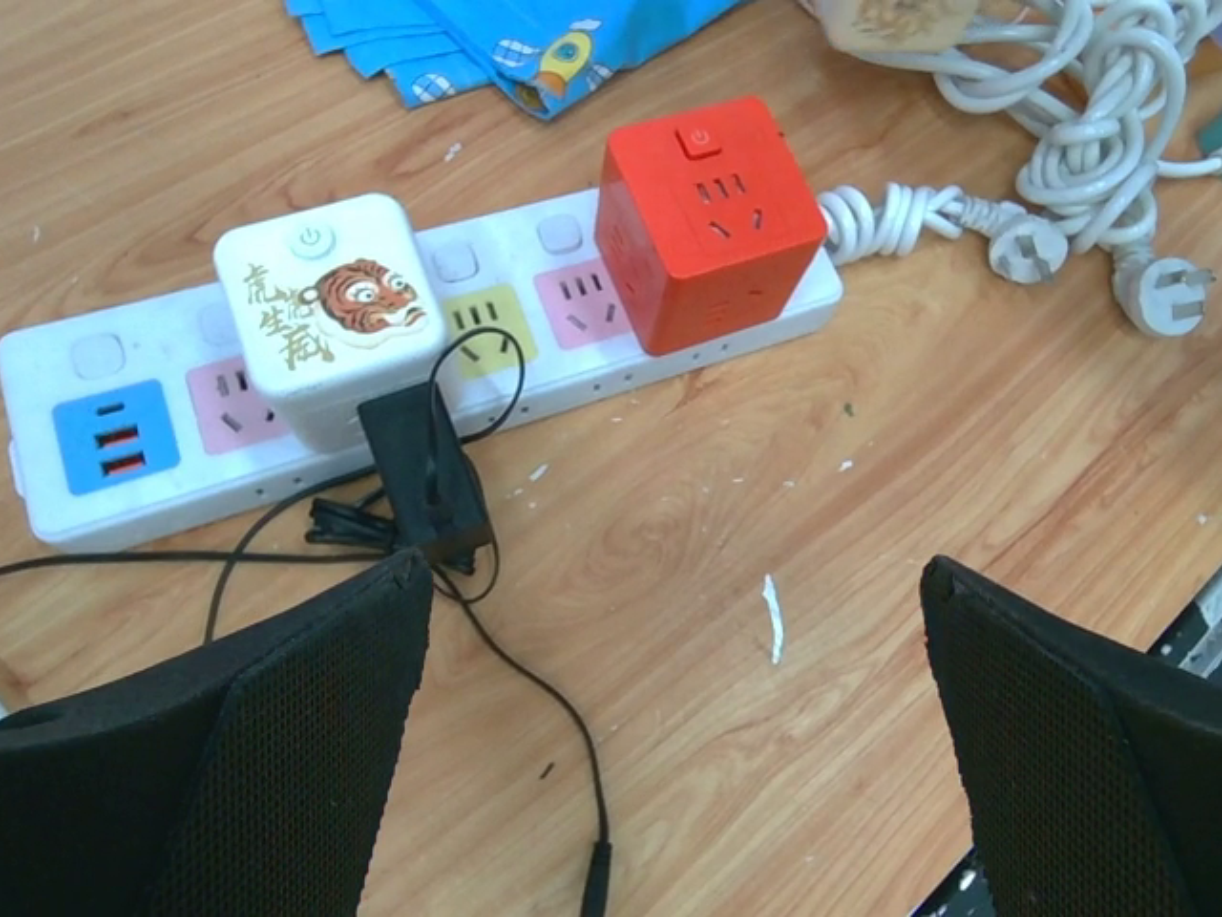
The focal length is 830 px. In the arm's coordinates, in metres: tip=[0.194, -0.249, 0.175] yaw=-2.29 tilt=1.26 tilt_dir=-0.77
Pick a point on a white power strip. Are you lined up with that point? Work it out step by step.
White power strip: at (146, 354)
Spot straight below the gripper: (609, 682)
Gap right in the image ≈ -0.168 m
Gap up in the image ≈ 0.100 m
Image right, in the arm's axes = (cos(yaw), sin(yaw)) = (cos(-2.29), sin(-2.29)) = (-0.659, -0.752)
Image up, in the arm's axes = (-sin(yaw), cos(yaw)) = (0.752, -0.659)
Move = gap right × image right + gap up × image up = -0.168 × (-0.659, -0.752) + 0.100 × (0.752, -0.659) = (0.186, 0.060) m
Goal = tip + move = (0.194, -0.249) + (0.186, 0.060) = (0.380, -0.189) m
Length of the move = √(0.186² + 0.060²) = 0.195 m
Lined up (within 0.02 m)? 0.195 ≥ 0.02, so no
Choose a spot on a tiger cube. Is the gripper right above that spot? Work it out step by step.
Tiger cube: at (319, 268)
Spot straight below the gripper: (609, 682)
Gap right in the image ≈ -0.096 m
Gap up in the image ≈ 0.102 m
Image right, in the arm's axes = (cos(yaw), sin(yaw)) = (cos(-2.29), sin(-2.29)) = (-0.659, -0.752)
Image up, in the arm's axes = (-sin(yaw), cos(yaw)) = (0.752, -0.659)
Move = gap right × image right + gap up × image up = -0.096 × (-0.659, -0.752) + 0.102 × (0.752, -0.659) = (0.140, 0.005) m
Goal = tip + move = (0.194, -0.249) + (0.140, 0.005) = (0.334, -0.244) m
Length of the move = √(0.140² + 0.005²) = 0.140 m
Lined up (within 0.02 m)? 0.140 ≥ 0.02, so no
